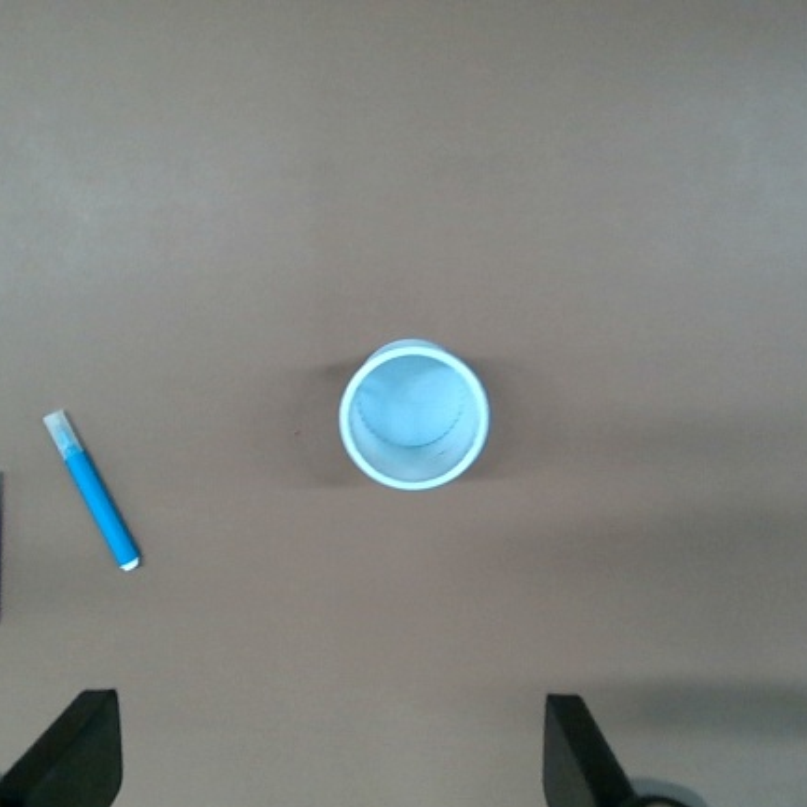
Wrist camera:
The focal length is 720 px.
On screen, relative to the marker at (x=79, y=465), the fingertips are lower.
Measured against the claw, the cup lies right.
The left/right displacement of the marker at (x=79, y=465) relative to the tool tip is 220 millimetres left.
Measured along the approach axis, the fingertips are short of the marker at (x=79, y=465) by 386 millimetres.
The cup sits 535 millimetres from the camera.
